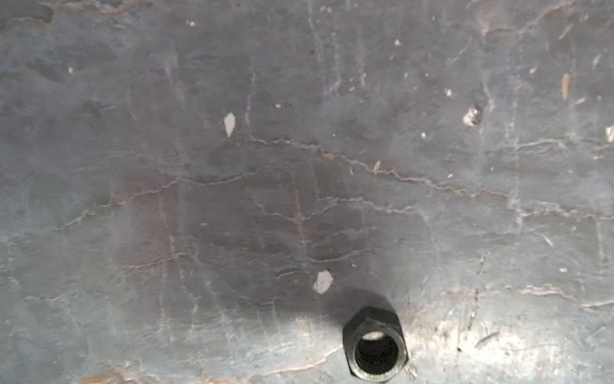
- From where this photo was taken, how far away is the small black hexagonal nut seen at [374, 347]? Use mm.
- Around 132 mm
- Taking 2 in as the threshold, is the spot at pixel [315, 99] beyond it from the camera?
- Yes
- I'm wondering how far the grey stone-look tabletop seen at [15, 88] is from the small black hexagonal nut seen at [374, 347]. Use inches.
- Around 5.7 in
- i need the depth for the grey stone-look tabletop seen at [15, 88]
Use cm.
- Around 13.8 cm
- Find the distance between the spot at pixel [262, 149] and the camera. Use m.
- Around 0.133 m
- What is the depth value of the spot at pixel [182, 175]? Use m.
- Around 0.136 m
